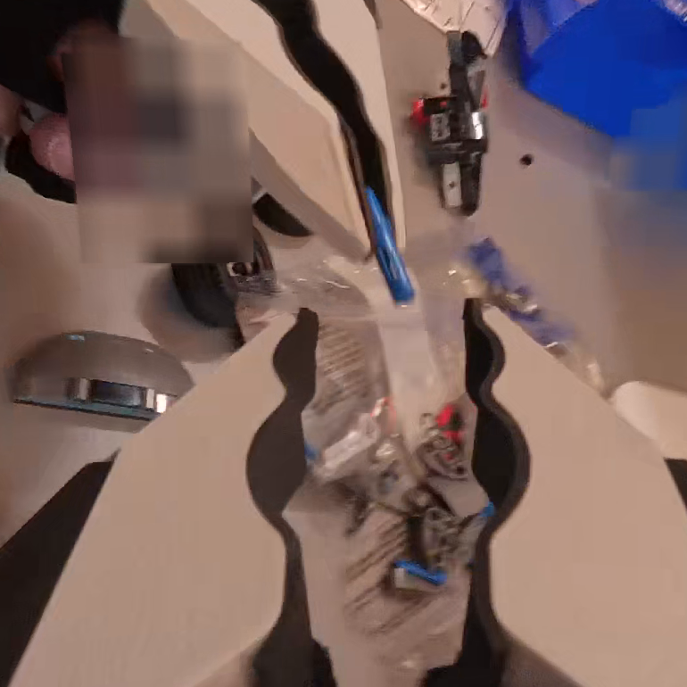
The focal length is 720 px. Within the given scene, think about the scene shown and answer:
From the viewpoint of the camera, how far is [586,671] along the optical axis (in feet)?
0.211

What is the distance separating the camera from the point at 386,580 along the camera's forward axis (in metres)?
0.296

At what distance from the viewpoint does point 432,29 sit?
50.5 cm

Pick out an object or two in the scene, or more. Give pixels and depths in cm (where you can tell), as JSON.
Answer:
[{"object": "black tyre", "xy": [211, 286]}, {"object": "blue pin", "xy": [390, 244], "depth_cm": 14.4}]

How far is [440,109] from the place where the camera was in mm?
425

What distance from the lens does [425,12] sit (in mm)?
507

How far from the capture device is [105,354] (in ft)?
0.908
